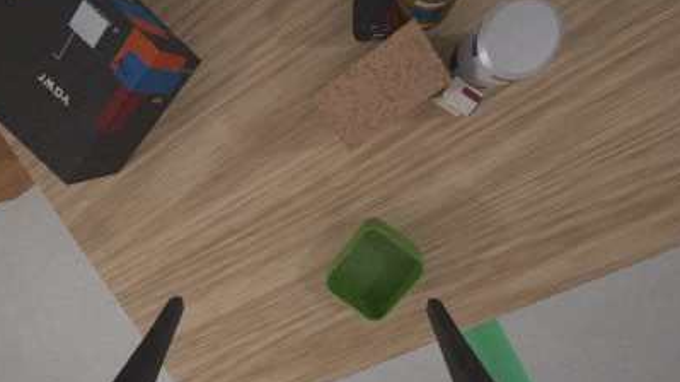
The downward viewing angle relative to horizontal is 78°.
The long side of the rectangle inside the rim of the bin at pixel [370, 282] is 3.4in.
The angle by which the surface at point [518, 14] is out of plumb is 90°.
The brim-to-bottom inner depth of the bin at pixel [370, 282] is 1.6in.
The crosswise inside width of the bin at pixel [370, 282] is 2.9in.
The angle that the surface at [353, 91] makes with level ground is 0°.
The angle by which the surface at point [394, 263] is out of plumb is 90°.
